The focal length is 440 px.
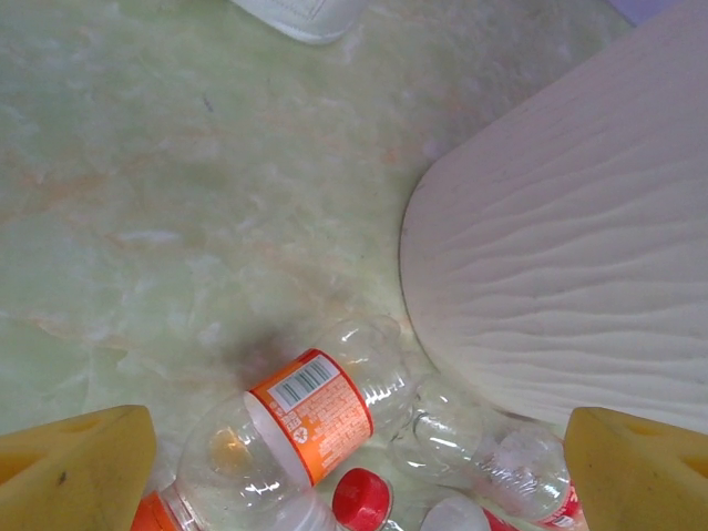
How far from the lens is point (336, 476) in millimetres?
264

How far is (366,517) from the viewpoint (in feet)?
0.73

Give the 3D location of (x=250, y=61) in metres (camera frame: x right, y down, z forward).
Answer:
(-0.066, -0.131, 0.278)

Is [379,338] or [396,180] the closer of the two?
[379,338]

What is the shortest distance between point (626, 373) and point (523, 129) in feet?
0.43

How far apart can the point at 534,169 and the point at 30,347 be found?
0.25 meters

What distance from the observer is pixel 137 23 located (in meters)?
0.25

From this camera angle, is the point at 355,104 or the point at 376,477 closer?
the point at 376,477

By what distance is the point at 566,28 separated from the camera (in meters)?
0.48

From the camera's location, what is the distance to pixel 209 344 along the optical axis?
0.785ft

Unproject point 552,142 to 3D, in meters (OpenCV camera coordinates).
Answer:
(0.094, -0.058, 0.204)

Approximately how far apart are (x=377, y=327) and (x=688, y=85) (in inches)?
7.00

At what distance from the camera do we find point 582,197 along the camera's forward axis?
0.601ft

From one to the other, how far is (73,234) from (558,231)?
9.14 inches

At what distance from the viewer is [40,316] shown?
203mm

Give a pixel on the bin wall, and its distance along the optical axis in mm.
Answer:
(575, 278), 190 mm

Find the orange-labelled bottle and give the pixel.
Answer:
(310, 416)

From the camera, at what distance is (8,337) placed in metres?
0.20

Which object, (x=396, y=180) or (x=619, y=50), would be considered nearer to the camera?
(x=619, y=50)
